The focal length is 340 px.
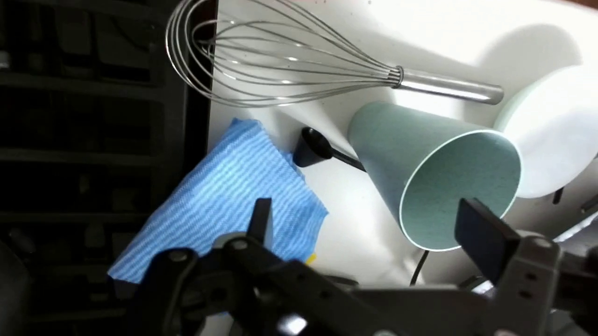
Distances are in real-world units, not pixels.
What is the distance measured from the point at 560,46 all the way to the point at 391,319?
0.378 meters

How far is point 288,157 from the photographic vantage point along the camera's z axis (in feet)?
1.001

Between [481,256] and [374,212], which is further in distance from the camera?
[374,212]

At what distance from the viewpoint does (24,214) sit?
0.815ft

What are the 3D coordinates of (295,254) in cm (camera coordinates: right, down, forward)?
(-0.5, 8.0, 32.7)

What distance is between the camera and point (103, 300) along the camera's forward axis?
1.020ft

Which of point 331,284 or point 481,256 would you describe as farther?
point 481,256

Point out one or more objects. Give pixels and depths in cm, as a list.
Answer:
- whisk (396, 77): 27.9 cm
- blue cloth (224, 196): 27.1 cm

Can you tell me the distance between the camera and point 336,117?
0.313 meters

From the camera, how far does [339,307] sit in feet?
0.259

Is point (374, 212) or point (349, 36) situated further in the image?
point (374, 212)

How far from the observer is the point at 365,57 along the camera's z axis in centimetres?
28.7

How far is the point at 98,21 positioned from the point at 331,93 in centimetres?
17.8

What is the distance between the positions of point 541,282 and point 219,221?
226mm

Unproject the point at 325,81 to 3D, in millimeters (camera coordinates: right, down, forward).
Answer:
(21, -76, 291)

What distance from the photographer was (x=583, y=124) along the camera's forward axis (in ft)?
1.189

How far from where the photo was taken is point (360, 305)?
7.8 cm

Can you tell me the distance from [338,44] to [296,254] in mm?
192
